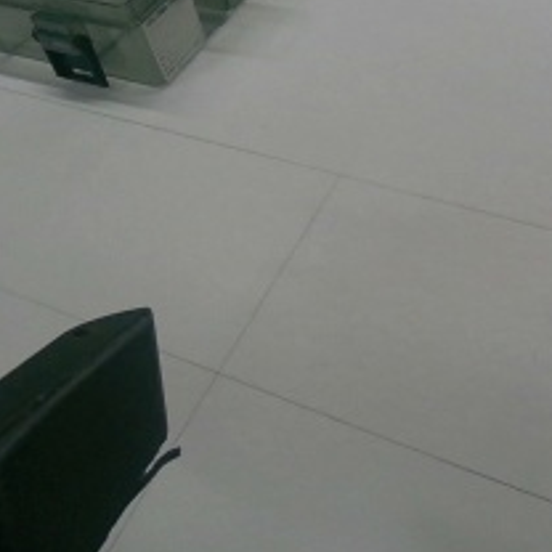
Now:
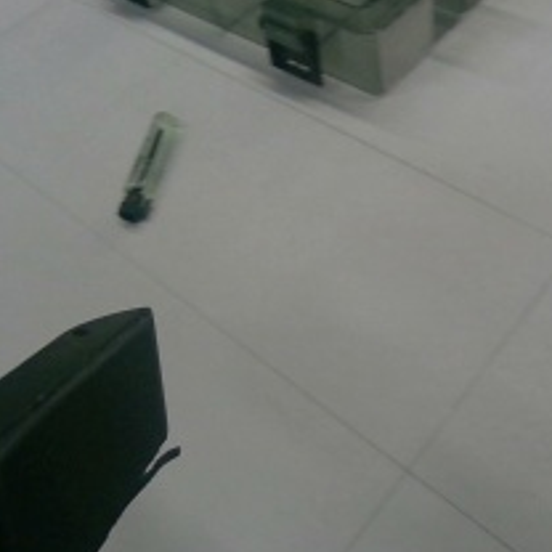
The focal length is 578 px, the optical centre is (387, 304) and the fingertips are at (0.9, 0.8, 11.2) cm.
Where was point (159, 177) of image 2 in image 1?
out of view
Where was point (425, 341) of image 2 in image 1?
[223, 270]
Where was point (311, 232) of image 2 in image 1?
[111, 207]
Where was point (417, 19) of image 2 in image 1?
[183, 15]
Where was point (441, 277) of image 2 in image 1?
[232, 219]
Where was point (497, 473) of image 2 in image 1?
[294, 356]
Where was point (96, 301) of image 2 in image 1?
out of view
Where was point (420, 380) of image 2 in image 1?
[221, 301]
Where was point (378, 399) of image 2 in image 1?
[186, 324]
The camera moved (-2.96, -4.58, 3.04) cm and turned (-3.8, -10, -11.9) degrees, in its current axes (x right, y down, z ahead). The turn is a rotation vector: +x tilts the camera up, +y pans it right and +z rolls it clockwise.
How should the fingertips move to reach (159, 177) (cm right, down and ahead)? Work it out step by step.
Same point in image 1: out of view, so can't triangulate
Depth by eye ≈ 23.2 cm
Right of the camera = (x - centre x) · depth / focal length = (159 - 387) · 23.2 / 578 = -9.2 cm
Down from the camera = (y - centre y) · depth / focal length = (177 - 304) · 23.2 / 578 = -5.1 cm
From the fingertips = (right, down, depth) - fingertips = (-9.2, -5.1, 23.2) - (0.9, 0.8, 11.2) = (-10.1, -5.9, 12.0) cm
Between the fingers? no
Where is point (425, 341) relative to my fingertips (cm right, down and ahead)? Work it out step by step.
Same point in image 1: (223, 270)
Lens distortion: small
Without the rotation = (223, 270) rotated by (3.8, 10, 11.9) degrees = (340, 211)
Disparity in y = 211 - 341 = -130 px
Pixels from centre = 211 - 304 = -93 px
Depth = (focal length · move down - pixels from centre · move ahead) / disparity = (578 · (-4.58) - (-93) · 3.04) / (-130) = (-2647.24 - (-282.72)) / (-130) = -2364.52 / (-130) = 18.2 cm
Right of the camera = (x - centre x) · depth / focal length = (425 - 387) · 18.2 / 578 = 1.2 cm
Down from the camera = (y - centre y) · depth / focal length = (341 - 304) · 18.2 / 578 = 1.2 cm
From the fingertips = (right, down, depth) - fingertips = (1.2, 1.2, 18.2) - (0.9, 0.8, 11.2) = (0.3, 0.4, 7.0) cm
Between the fingers? no
